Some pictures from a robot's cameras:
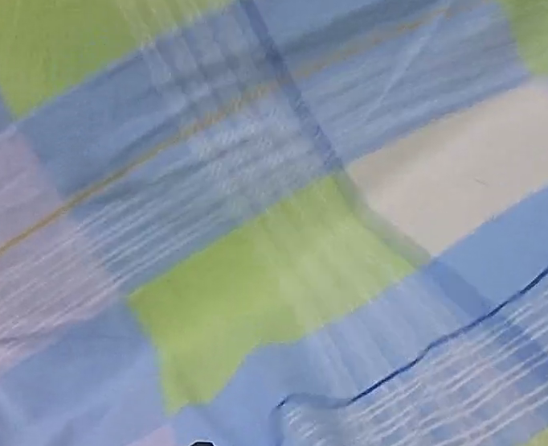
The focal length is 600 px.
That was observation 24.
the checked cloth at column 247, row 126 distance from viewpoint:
431 mm.
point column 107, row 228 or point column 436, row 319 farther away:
Point column 107, row 228.
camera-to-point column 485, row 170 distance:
387 mm.
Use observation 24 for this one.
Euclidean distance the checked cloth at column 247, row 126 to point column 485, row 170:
168 mm.
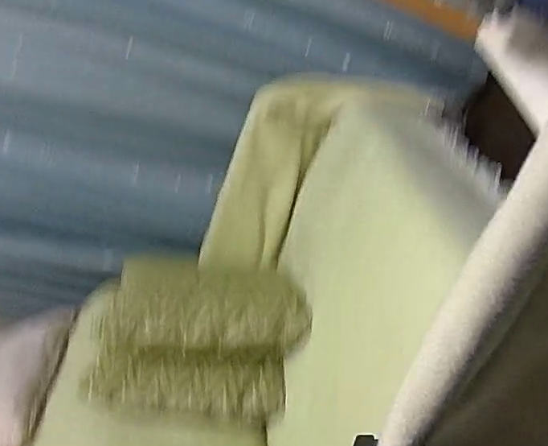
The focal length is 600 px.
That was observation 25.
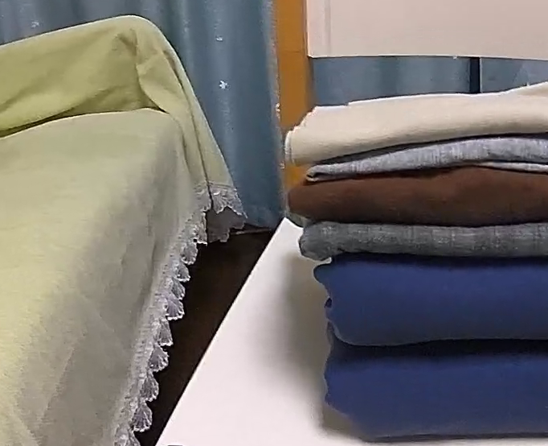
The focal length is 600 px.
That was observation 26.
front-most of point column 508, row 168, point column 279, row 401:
Point column 508, row 168.
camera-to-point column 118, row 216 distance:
770 mm.
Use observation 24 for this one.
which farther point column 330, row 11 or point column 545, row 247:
Point column 330, row 11.
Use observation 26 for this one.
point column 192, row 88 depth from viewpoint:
1183 mm.
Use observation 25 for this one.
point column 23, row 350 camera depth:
1353 mm.
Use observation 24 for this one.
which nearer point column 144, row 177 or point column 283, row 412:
Point column 283, row 412.
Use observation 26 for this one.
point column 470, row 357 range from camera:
284 mm.
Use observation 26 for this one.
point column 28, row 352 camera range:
515 mm.
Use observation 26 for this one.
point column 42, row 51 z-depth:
1095 mm.
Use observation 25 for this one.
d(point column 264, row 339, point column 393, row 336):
368 mm.
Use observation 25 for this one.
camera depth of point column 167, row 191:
1556 mm.
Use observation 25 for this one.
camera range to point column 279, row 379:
1115 mm.
